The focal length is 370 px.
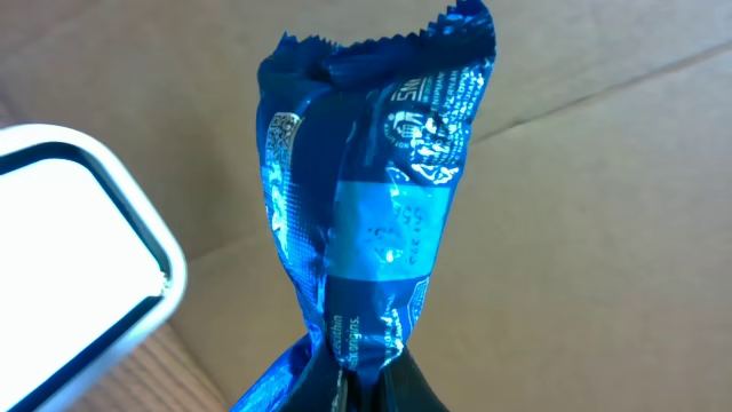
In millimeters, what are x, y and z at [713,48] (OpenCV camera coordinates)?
(158, -70, 167)

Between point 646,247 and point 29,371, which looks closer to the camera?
point 29,371

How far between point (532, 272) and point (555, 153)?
70 mm

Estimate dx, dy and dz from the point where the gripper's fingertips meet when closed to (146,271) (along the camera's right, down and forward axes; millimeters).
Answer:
(-85, -8, 50)

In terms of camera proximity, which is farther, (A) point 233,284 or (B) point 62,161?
(A) point 233,284

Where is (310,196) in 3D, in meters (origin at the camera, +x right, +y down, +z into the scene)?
(-0.009, -0.001, 0.067)

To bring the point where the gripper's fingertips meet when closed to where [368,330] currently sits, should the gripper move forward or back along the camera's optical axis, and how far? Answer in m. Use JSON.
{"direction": "back", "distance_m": 0.028}

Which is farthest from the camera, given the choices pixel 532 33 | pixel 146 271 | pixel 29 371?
pixel 532 33

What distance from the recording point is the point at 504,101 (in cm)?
18.3

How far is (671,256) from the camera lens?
7.94 inches

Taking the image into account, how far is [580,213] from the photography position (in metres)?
0.198

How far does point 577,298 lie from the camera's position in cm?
21.6

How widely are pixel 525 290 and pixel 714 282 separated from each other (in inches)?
3.97

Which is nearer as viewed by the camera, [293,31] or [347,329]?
[347,329]

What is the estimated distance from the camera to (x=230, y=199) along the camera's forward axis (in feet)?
0.710

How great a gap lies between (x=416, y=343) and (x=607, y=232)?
13.0cm

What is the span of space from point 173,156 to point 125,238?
0.270 feet

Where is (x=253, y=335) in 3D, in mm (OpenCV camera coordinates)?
(-74, 89, 250)

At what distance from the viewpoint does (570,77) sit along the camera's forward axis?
0.577 feet

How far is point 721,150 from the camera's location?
0.181 metres

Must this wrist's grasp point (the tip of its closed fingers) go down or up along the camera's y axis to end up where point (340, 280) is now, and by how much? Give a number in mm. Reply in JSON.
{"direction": "up", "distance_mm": 21}

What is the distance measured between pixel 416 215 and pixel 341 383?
1.30 inches

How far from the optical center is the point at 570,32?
169 millimetres

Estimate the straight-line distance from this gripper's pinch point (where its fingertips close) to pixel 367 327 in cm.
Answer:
3.1

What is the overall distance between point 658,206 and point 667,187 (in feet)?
0.036

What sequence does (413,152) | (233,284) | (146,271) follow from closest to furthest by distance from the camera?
1. (413,152)
2. (146,271)
3. (233,284)

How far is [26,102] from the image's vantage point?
206mm
